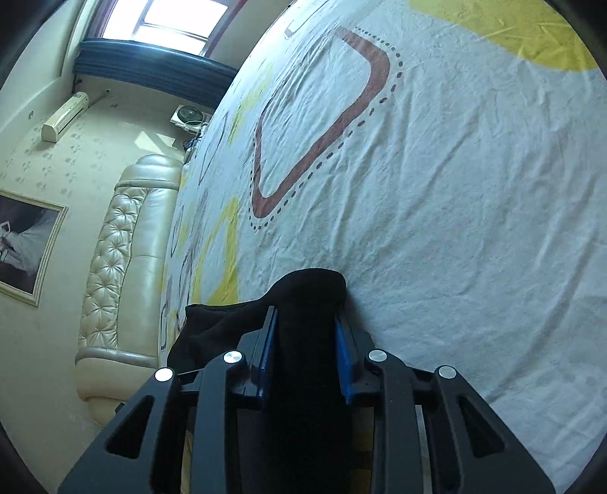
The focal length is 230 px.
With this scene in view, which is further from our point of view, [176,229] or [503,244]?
[176,229]

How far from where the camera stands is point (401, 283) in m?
0.097

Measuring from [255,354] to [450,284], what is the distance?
0.080m

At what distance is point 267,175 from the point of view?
0.791ft

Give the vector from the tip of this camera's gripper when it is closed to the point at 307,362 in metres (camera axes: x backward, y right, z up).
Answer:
(0.032, 0.000, -0.013)

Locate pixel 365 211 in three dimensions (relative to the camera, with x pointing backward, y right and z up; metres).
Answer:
(-0.122, 0.032, 0.023)

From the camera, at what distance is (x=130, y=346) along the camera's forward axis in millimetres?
850

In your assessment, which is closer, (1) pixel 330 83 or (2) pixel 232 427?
(2) pixel 232 427

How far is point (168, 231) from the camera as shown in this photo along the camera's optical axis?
4.330 feet

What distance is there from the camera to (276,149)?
0.238m

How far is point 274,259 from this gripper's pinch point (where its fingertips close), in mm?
75

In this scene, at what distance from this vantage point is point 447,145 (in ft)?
0.280

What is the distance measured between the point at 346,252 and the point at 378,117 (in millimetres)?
88

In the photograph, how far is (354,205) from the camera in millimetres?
130

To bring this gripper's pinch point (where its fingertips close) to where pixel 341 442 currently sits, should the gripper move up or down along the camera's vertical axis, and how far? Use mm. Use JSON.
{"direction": "down", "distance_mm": 53}

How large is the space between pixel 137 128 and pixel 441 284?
2929 mm

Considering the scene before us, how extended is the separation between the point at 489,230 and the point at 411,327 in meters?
0.051

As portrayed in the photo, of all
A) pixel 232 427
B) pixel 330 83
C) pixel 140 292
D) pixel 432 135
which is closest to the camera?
pixel 232 427

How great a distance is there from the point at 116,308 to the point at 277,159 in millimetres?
1269

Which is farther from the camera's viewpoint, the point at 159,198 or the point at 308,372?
the point at 159,198

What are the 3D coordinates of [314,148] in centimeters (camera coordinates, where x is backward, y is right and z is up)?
(-17.6, 0.7, 8.5)

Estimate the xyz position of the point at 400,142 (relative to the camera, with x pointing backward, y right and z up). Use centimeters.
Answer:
(-10.9, 5.1, 6.0)

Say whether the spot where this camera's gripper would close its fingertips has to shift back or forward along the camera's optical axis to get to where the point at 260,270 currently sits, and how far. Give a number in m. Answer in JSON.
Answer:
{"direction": "forward", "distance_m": 0.081}

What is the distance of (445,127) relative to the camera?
0.087 metres

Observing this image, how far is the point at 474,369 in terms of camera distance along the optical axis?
6.1 centimetres

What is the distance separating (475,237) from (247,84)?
75.2 centimetres

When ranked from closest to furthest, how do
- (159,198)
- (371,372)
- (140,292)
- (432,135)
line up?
1. (371,372)
2. (432,135)
3. (140,292)
4. (159,198)
